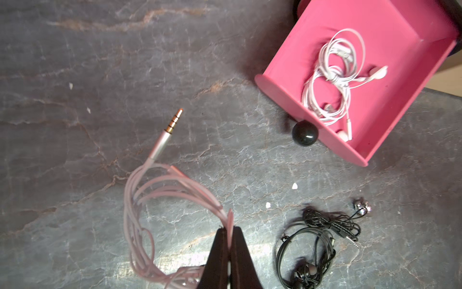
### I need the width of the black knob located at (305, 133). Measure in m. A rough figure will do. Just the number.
0.03

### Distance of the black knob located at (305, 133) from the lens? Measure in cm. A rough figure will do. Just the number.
19

